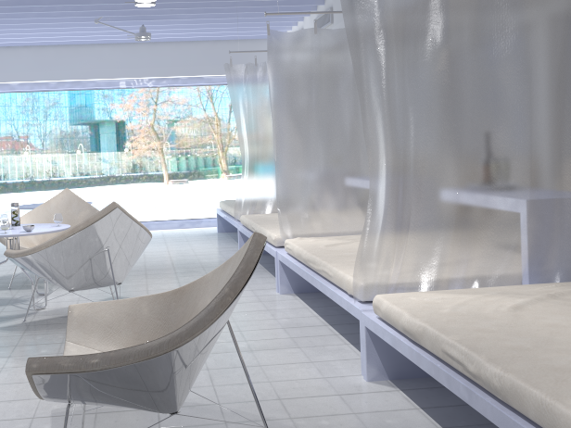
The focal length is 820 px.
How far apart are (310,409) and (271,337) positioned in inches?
48.9

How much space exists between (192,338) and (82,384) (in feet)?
1.14

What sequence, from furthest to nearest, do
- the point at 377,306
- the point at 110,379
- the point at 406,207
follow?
the point at 406,207, the point at 377,306, the point at 110,379

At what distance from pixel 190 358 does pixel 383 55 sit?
173 centimetres

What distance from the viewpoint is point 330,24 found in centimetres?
810

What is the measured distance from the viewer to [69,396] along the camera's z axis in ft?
7.99

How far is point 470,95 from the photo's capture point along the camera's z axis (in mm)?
3697

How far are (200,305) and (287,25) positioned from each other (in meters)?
7.19

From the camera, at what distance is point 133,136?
12257 mm

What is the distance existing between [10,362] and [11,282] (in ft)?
8.04

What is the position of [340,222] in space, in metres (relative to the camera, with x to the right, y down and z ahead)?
(0.39, 0.06, 5.95)

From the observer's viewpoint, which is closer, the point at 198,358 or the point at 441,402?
the point at 198,358

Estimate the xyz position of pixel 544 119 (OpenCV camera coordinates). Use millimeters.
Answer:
(1159, -424, 3781)

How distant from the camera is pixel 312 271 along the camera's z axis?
4845 mm

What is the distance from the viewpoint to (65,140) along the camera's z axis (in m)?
12.1

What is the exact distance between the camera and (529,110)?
3710 mm

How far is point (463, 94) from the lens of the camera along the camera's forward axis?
3682 millimetres

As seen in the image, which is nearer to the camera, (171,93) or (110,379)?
(110,379)

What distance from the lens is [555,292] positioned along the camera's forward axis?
3.32 m

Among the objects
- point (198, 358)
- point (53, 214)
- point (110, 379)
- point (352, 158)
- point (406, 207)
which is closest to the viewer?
point (110, 379)

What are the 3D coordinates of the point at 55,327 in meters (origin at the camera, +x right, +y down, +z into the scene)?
(-1.40, 0.69, 4.93)

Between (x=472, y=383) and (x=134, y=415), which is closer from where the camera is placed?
(x=472, y=383)

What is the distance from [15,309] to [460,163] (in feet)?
10.9
